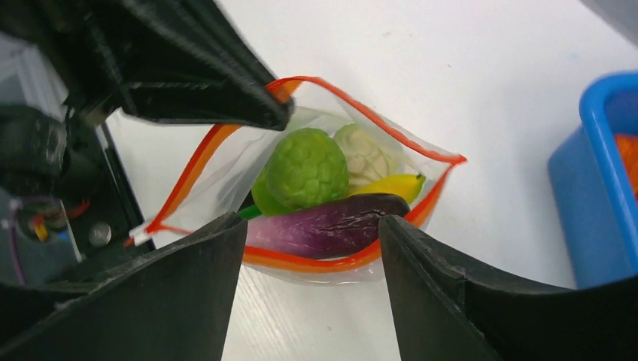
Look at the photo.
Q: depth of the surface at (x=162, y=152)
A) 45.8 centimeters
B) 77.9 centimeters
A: A
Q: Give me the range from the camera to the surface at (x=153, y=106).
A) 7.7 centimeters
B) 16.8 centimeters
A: B
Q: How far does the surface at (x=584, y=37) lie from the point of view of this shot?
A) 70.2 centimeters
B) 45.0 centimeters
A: B
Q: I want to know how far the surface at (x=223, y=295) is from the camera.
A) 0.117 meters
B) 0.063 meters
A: A
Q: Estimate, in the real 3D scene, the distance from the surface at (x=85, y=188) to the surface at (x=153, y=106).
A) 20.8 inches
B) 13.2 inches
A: B
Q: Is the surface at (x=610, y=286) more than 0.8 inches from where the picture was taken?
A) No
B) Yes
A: B
